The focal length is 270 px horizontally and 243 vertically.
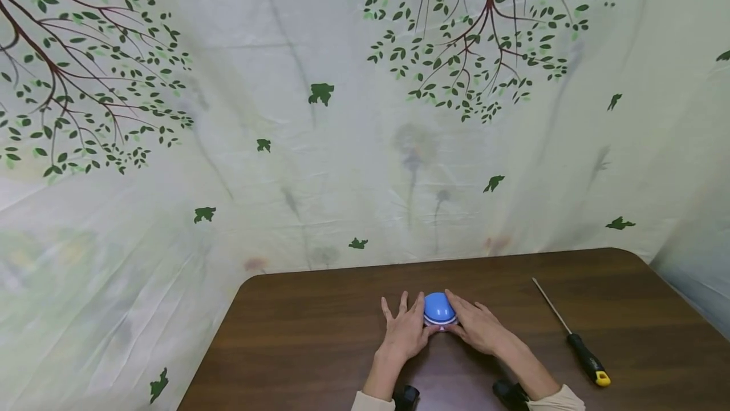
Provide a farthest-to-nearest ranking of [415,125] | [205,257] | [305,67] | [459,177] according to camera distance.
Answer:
[205,257]
[459,177]
[415,125]
[305,67]

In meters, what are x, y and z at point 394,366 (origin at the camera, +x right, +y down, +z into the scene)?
(0.030, 0.284, 0.434)

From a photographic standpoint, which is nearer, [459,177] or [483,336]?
[483,336]

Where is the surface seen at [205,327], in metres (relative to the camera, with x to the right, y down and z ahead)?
(-0.378, 0.300, 0.606)

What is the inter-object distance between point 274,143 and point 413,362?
527 millimetres

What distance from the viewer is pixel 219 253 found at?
0.67 m

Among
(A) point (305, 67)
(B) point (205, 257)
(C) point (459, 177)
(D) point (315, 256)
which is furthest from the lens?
(D) point (315, 256)

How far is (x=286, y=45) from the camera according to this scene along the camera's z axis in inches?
15.73

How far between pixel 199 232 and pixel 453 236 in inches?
22.93

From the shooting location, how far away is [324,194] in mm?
580

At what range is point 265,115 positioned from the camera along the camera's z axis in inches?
18.32

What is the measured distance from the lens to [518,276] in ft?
2.12

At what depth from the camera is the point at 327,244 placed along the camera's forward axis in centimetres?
68.9

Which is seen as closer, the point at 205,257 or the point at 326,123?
the point at 326,123

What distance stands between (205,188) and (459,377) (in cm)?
63.3

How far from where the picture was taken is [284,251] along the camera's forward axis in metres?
0.70

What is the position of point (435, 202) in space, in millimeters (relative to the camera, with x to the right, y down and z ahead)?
(129, -8, 589)

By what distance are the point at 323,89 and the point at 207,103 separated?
200 millimetres

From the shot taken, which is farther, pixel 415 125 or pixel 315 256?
pixel 315 256

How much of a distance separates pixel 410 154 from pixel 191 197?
463 mm

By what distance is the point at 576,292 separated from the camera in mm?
585

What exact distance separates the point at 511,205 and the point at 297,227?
484mm

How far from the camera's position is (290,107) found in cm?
45.8
